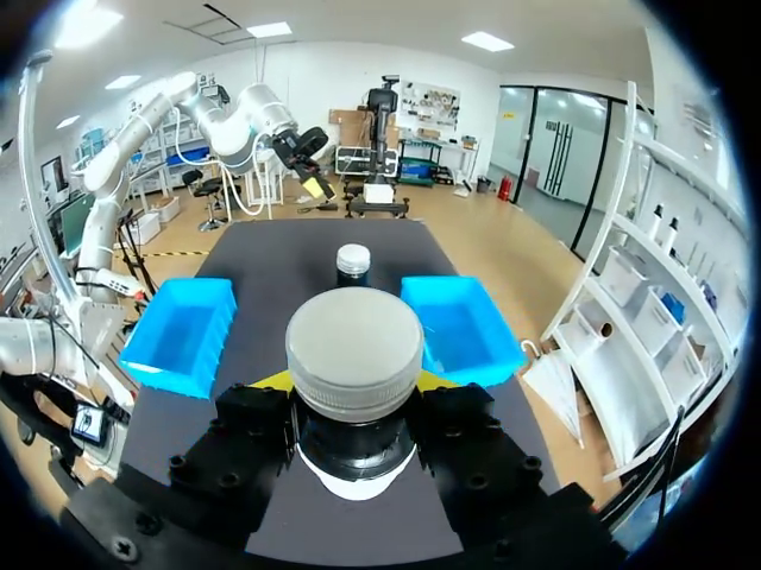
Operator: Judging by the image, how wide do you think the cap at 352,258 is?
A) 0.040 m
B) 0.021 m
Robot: A
